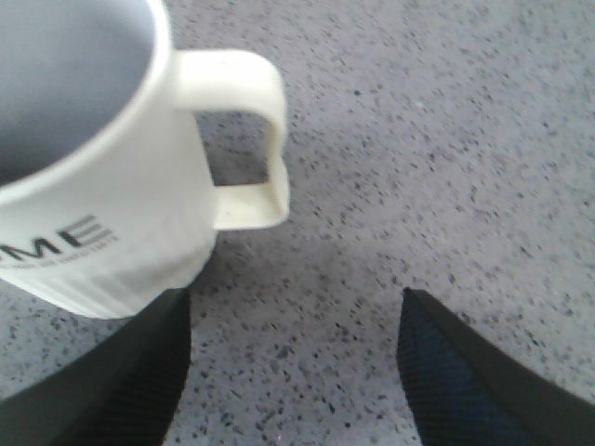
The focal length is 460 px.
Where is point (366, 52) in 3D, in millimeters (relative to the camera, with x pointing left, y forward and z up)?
(-37, 234, 81)

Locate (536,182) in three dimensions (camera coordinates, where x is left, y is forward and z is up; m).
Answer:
(-0.106, 0.201, 0.013)

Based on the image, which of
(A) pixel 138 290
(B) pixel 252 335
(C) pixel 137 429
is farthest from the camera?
(B) pixel 252 335

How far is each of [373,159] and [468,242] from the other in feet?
0.177

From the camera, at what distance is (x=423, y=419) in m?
0.095

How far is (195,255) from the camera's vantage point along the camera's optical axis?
16.4 centimetres

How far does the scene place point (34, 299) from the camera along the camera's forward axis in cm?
17.8

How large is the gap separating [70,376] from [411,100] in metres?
0.189

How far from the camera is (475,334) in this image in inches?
3.36

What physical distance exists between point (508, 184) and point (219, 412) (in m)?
0.150

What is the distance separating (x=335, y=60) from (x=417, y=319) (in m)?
0.169

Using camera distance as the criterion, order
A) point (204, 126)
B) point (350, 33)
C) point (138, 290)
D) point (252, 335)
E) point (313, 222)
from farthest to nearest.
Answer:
point (350, 33) > point (204, 126) > point (313, 222) > point (252, 335) > point (138, 290)

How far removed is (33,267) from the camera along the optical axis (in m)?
0.114

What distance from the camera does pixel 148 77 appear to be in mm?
101

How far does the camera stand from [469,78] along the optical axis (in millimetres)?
226

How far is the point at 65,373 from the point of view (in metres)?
0.080

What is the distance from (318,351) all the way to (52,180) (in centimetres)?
11.3

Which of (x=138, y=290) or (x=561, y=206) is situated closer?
(x=138, y=290)

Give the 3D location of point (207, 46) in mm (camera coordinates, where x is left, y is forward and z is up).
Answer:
(44, 235, 85)

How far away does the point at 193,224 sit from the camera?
0.148m

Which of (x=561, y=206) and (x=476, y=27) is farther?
(x=476, y=27)

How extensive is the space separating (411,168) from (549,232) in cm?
6.2

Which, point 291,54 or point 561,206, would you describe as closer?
point 561,206
